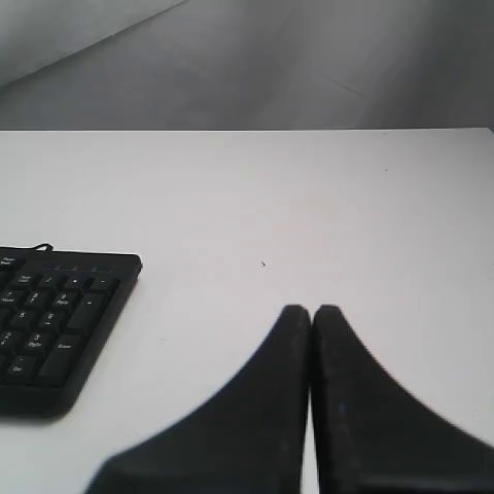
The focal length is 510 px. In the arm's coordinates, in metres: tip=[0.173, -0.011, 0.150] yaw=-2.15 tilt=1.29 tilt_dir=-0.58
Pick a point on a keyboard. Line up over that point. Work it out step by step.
Keyboard: at (54, 313)
Going straight down, the gripper lands: below the image
Gap right in the image ≈ -0.168 m
Gap up in the image ≈ 0.167 m
Image right, in the arm's axes = (cos(yaw), sin(yaw)) = (cos(-2.15), sin(-2.15)) = (-0.547, -0.837)
Image up, in the arm's axes = (-sin(yaw), cos(yaw)) = (0.837, -0.547)
Move = gap right × image right + gap up × image up = -0.168 × (-0.547, -0.837) + 0.167 × (0.837, -0.547) = (0.232, 0.049) m
Goal = tip + move = (0.173, -0.011) + (0.232, 0.049) = (0.405, 0.038) m
Length of the move = √(0.232² + 0.049²) = 0.237 m
Lined up to begin with (within 0.02 m)? 0.237 ≥ 0.02, so no
